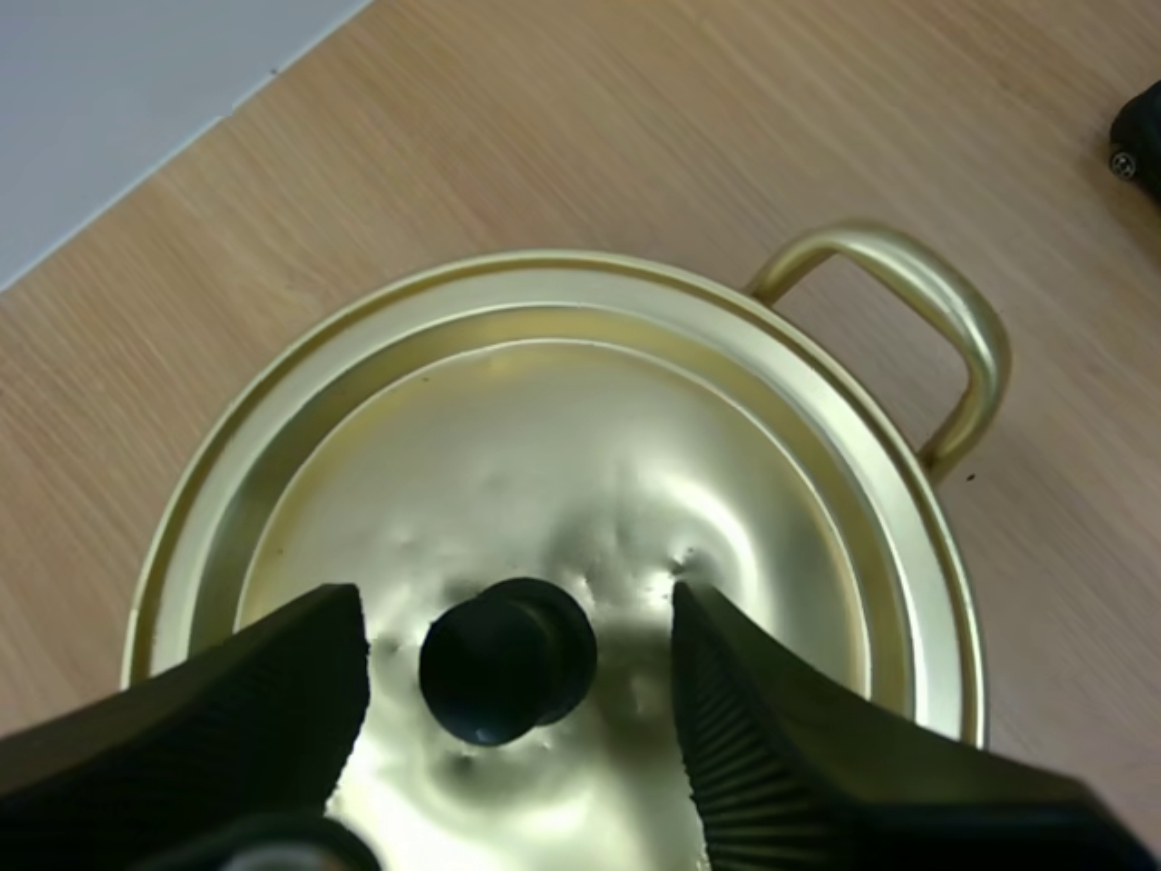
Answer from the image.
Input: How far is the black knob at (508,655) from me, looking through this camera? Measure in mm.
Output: Around 116 mm.
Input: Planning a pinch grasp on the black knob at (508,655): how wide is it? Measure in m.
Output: Around 0.033 m.
